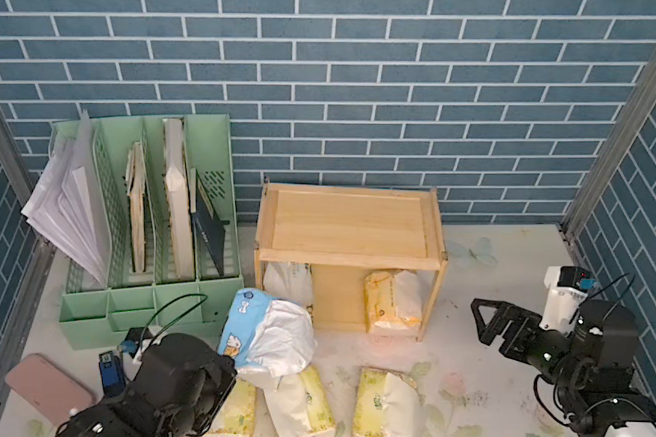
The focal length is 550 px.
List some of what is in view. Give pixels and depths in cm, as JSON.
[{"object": "thin brown-edged book", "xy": [137, 166], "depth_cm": 103.1}, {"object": "dark blue thin book", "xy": [211, 231], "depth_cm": 104.4}, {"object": "white paper sheet stack", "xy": [71, 203], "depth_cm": 90.3}]
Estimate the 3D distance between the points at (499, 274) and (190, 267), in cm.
64.4
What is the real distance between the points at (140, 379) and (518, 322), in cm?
49.2
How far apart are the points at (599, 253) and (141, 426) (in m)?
1.06
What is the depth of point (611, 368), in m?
0.63
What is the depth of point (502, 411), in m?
0.96
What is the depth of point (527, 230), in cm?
124.9
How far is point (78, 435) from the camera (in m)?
0.52
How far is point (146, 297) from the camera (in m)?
1.02
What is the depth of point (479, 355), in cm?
102.9
